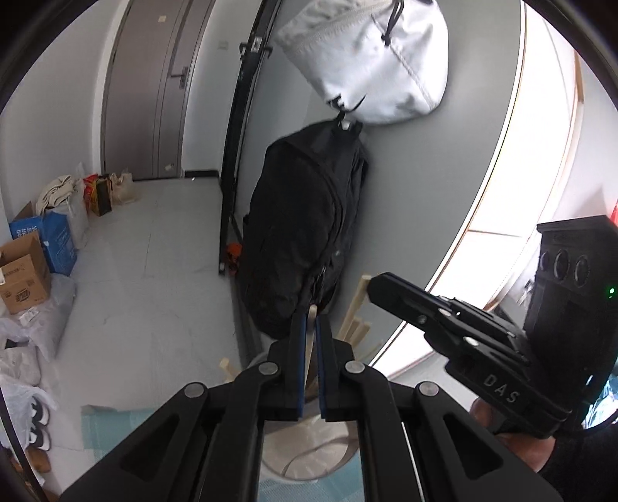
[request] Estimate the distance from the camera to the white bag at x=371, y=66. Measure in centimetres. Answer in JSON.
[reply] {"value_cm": 21.7}
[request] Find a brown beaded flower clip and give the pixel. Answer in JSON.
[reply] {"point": null}
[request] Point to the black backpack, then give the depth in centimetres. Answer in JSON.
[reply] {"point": [305, 232], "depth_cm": 36.3}
